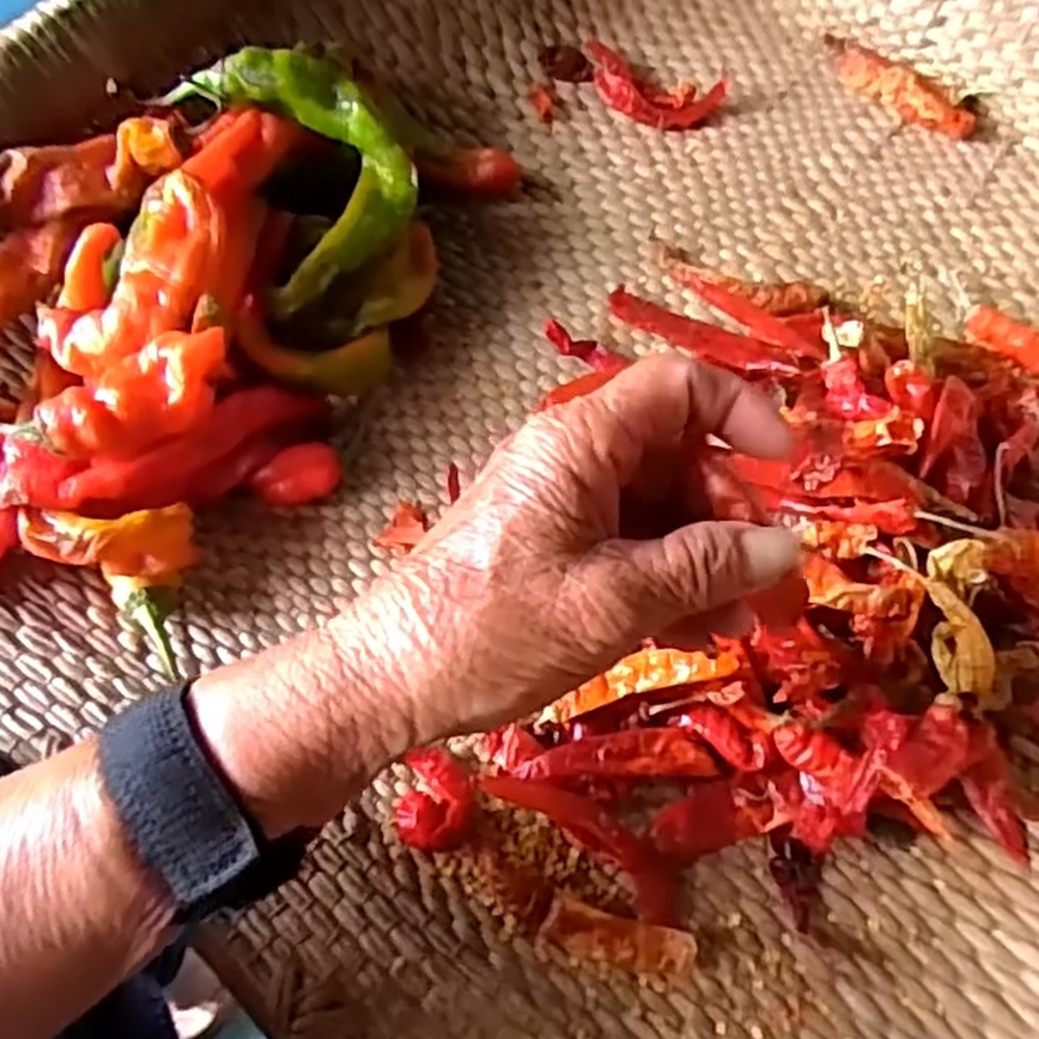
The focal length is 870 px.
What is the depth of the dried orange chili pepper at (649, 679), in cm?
32.2
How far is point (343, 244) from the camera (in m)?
0.351
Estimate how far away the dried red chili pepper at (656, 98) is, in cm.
48.4
